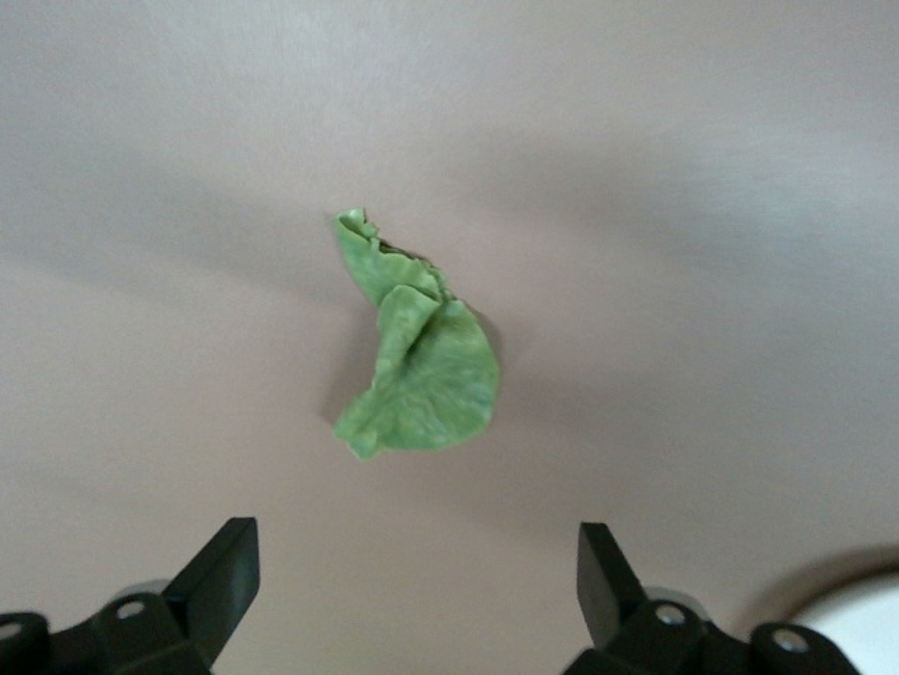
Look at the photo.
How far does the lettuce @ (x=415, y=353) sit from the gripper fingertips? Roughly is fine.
6 inches
